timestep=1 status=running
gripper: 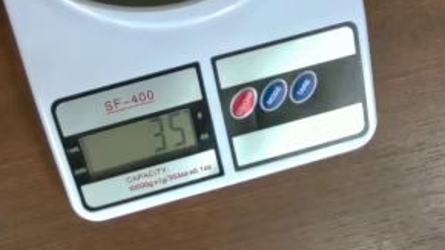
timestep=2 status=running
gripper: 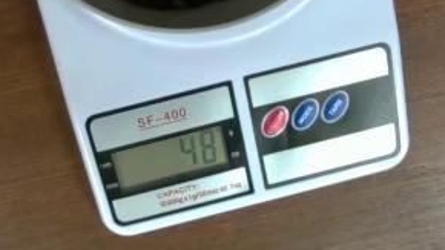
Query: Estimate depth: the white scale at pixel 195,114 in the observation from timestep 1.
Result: 22.8 centimeters
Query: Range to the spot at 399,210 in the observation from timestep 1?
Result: 27.6 centimeters
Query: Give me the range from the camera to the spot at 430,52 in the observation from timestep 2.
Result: 26.1 centimeters
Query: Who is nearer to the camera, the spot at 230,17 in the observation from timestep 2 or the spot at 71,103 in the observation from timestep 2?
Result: the spot at 230,17 in the observation from timestep 2
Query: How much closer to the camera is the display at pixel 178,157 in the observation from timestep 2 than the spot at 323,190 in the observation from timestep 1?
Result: 3.6 centimeters
